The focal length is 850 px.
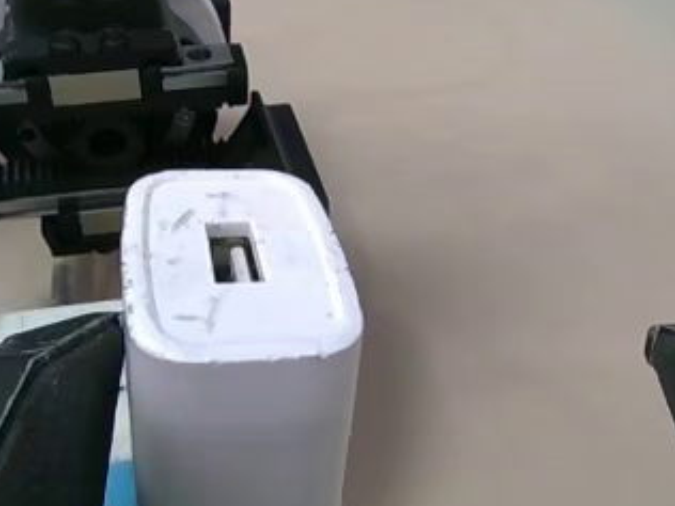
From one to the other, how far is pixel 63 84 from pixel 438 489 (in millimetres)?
115

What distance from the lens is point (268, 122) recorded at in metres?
0.194

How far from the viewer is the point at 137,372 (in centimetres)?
9.1

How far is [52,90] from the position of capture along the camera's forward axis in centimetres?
17.5

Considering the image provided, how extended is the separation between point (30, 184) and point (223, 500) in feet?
0.386

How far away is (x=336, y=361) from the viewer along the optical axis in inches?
3.59

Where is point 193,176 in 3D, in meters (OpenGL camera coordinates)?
(-0.020, 0.011, -0.119)

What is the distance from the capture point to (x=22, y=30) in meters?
0.176

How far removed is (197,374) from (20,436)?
2.4cm

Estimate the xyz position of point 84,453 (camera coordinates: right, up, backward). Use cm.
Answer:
(-2.6, -2.0, -8.5)

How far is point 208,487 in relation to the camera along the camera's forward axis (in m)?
0.096

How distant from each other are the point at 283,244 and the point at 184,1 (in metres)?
0.113

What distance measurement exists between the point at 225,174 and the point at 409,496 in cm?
8.7

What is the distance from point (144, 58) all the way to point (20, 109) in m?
0.028

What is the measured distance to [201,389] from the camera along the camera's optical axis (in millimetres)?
89

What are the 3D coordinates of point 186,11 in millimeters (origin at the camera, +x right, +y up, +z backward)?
(-36, 57, -199)

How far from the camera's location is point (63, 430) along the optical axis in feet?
0.254

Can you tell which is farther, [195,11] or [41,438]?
[195,11]

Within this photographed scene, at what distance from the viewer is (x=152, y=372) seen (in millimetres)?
89
